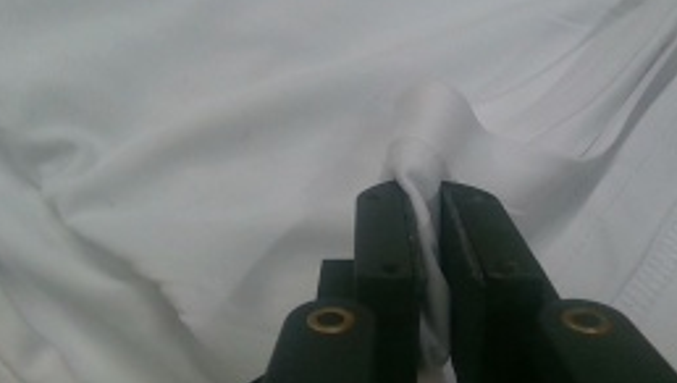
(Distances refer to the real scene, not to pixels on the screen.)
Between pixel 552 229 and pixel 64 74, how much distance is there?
10.4cm

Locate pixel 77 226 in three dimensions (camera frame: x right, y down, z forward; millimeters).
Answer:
(-46, 6, 102)

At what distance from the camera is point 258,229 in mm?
101

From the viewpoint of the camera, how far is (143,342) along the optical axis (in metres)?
0.095

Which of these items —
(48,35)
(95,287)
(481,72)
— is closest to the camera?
(95,287)

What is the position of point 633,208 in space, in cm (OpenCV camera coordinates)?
(7.3, 0.4, 13.6)

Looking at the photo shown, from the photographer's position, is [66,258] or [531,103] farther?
[531,103]

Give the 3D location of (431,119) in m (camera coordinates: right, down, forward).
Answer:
(0.019, -0.015, 0.115)

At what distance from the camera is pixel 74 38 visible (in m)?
0.121

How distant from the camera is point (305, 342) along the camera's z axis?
0.067 metres

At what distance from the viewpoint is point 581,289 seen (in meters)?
0.118

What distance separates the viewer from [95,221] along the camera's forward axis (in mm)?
103

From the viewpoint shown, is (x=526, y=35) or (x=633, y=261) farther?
(x=526, y=35)

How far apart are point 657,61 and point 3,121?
0.158 m

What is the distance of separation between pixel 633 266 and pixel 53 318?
0.121 meters

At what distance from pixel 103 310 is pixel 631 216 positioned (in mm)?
118

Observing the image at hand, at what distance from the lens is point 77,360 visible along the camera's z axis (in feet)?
0.309

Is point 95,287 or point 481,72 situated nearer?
point 95,287

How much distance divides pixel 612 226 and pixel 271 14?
9.7cm

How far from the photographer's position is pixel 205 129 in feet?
0.373

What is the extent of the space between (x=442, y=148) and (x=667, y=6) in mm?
97

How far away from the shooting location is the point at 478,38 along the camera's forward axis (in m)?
0.147

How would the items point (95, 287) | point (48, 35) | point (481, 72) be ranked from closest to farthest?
point (95, 287)
point (48, 35)
point (481, 72)
